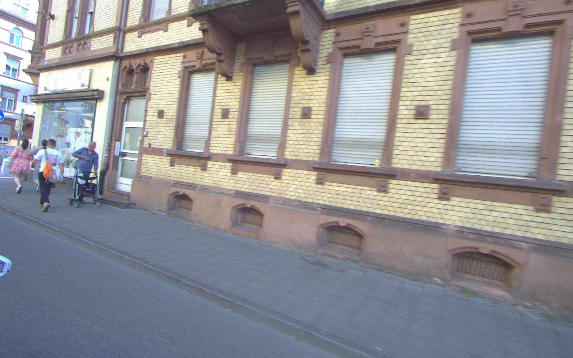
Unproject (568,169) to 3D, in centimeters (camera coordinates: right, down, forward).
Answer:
(387, -23, 406)

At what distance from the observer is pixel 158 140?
845 cm

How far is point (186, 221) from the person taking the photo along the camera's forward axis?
7.56 metres

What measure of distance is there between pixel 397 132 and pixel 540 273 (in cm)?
283

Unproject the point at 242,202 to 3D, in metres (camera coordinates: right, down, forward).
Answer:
(-1.03, 0.35, 6.68)

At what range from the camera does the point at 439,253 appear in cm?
467

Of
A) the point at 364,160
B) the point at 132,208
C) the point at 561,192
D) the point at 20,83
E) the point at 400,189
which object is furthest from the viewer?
the point at 20,83

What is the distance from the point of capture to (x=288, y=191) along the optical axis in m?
6.24

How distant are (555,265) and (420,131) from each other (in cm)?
257

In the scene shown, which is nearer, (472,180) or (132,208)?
(472,180)

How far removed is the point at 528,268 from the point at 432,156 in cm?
200

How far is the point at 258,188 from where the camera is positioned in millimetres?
6620

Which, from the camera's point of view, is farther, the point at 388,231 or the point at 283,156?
the point at 283,156

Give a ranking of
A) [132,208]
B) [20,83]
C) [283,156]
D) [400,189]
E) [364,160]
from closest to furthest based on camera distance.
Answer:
[400,189], [364,160], [283,156], [132,208], [20,83]

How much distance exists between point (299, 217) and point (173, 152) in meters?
4.22

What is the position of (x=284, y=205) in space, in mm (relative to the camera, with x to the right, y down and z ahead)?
(-62, 376, 6185)

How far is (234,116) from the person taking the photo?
23.1 feet

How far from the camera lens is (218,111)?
732 centimetres

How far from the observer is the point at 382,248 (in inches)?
201

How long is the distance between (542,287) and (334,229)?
10.4 ft

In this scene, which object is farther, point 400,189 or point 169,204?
point 169,204

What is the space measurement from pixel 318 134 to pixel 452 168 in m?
2.47

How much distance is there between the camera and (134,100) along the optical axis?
9491mm
